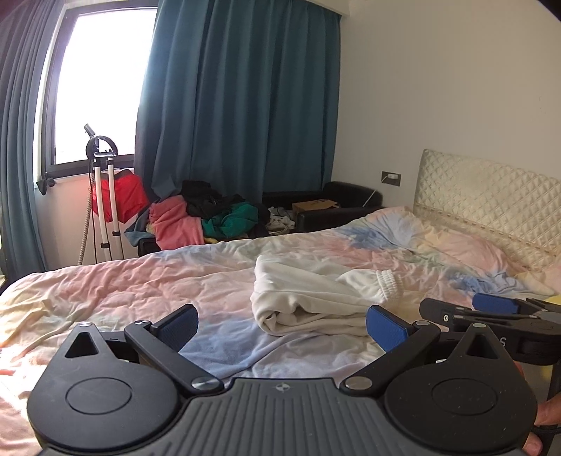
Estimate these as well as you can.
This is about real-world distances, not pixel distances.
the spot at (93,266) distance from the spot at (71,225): 1.19m
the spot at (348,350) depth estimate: 0.48m
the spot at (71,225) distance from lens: 1.38m
